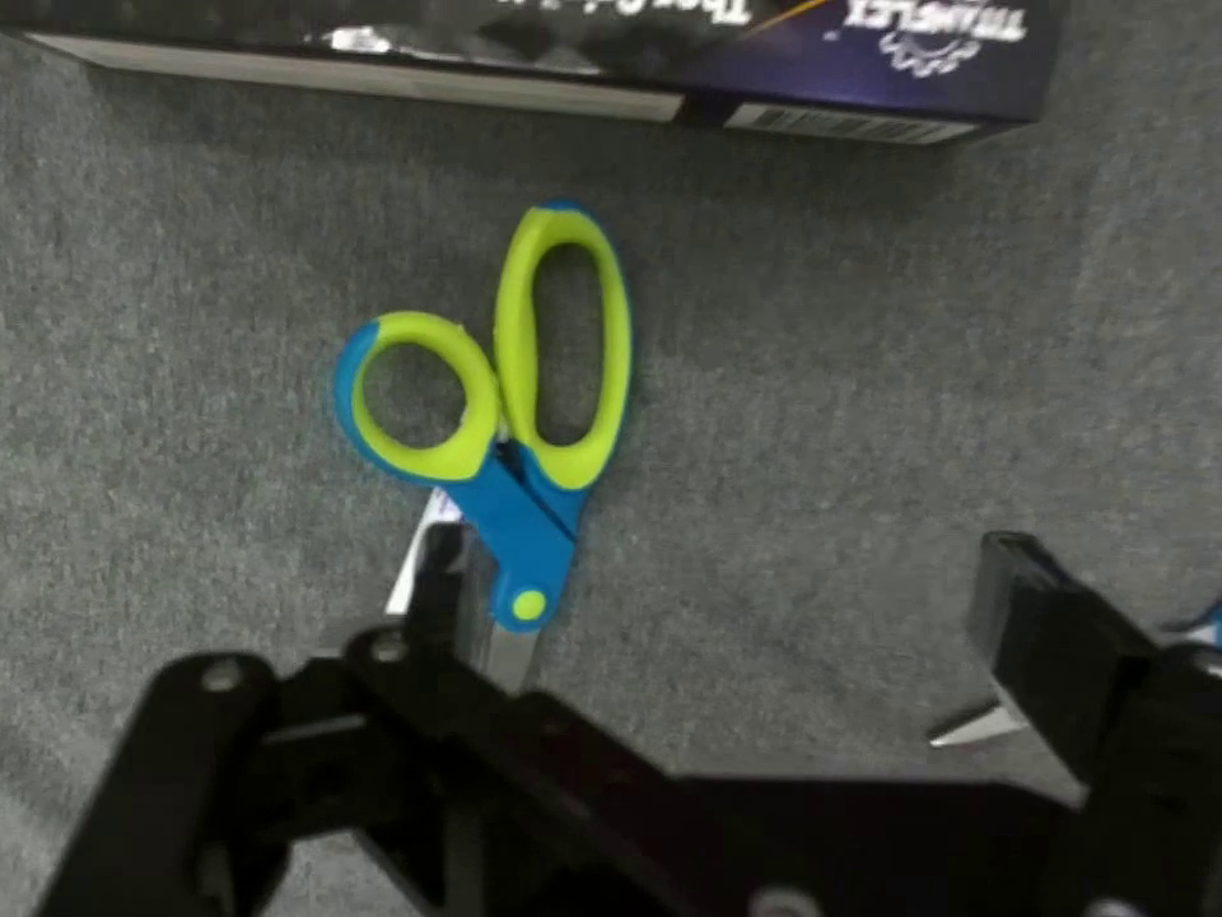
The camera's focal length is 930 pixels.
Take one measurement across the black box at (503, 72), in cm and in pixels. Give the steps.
Real size ≈ 23.1 cm
Edges: (143, 72), (1053, 72)
Size in the image = 1053 − 143 = 910 px
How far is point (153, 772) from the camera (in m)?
0.092
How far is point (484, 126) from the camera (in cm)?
26.1
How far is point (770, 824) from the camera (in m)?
0.085
